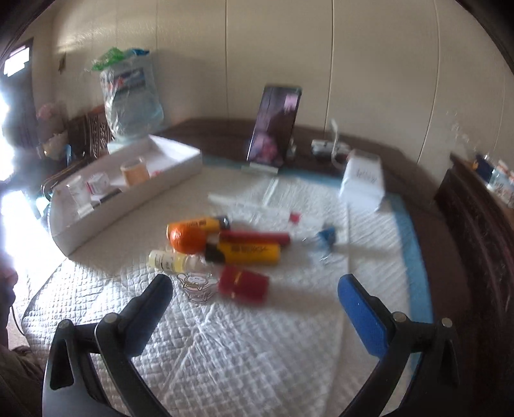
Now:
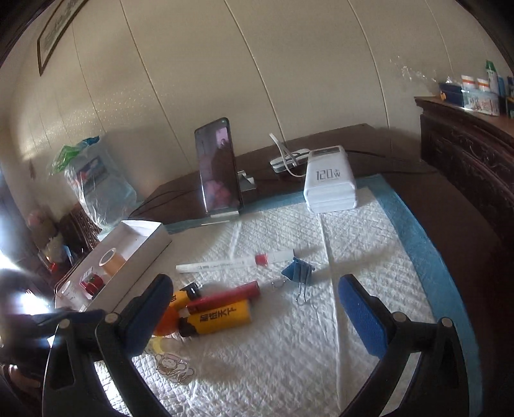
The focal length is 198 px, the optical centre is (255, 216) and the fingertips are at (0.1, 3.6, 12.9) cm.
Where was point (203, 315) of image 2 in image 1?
[234, 245]
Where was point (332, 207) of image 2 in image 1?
[359, 202]
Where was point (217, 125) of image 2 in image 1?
[290, 91]
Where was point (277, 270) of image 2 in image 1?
[306, 231]
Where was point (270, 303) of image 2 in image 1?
[296, 255]
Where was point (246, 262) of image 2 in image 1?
[280, 214]
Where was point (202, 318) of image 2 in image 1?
[233, 247]
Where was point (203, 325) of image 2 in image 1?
[233, 255]
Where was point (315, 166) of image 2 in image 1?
[356, 164]
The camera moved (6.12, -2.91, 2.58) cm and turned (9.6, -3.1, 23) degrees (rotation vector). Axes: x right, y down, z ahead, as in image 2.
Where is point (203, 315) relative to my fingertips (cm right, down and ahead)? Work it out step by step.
Match in image 1: (234, 245)
Lens distortion: too large to triangulate
Estimated depth: about 17.2 cm
Right of the camera: about -5.1 cm
Down from the camera: about 9.7 cm
Offset = (right, down, depth) - fingertips = (-5.1, 9.7, 17.2) - (0.1, 3.6, 12.9) = (-5.2, 6.1, 4.3) cm
Is that point where the fingertips would close? no
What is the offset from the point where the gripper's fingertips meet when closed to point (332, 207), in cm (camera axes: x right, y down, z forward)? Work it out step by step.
Match in image 1: (359, 202)
Lens distortion: too large to triangulate
Estimated depth: about 24.3 cm
Right of the camera: about 10.0 cm
Down from the camera: about -1.2 cm
Offset = (right, down, depth) - fingertips = (10.0, -1.2, 24.3) - (0.1, 3.6, 12.9) = (9.9, -4.8, 11.4) cm
Is that point where the fingertips would close? no
